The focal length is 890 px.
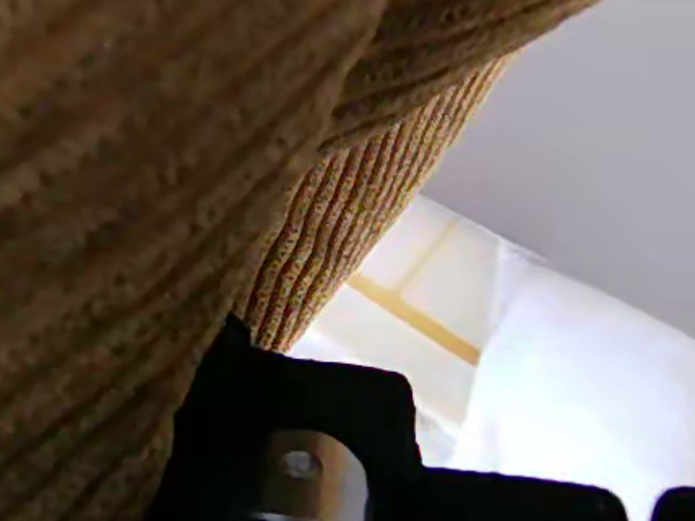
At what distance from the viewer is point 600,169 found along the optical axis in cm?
41.1

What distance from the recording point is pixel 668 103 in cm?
34.9

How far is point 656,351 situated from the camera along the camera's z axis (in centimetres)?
49.2

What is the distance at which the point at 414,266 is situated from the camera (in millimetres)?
523

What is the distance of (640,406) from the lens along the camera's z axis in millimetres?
477

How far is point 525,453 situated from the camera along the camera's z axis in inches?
18.32

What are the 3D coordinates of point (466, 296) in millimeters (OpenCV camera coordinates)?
(66, 21, 513)

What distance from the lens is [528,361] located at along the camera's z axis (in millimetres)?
491

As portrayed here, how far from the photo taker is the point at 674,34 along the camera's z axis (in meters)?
0.319

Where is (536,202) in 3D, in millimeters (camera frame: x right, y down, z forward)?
(95, -29, 470)

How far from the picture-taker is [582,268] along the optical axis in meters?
0.497
